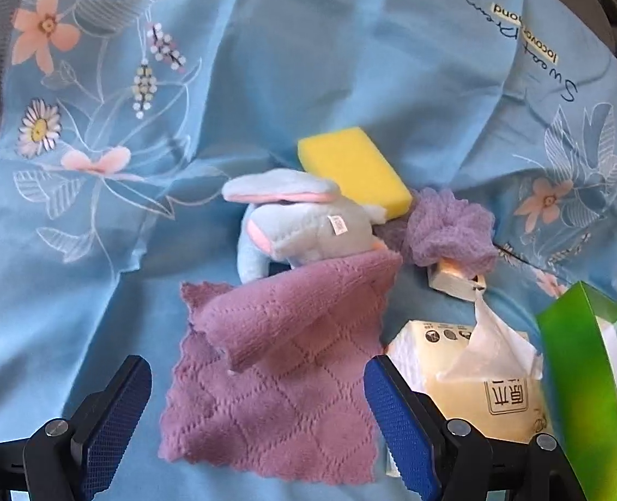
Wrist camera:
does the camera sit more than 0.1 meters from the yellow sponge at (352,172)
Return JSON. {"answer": true}
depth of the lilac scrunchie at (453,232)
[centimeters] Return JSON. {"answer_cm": 26.5}
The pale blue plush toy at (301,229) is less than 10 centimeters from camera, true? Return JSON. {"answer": false}
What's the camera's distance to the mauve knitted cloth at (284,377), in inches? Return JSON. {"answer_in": 7.2}
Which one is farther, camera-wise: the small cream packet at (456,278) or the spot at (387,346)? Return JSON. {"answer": "small cream packet at (456,278)"}
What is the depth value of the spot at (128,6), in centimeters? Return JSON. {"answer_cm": 22.9}
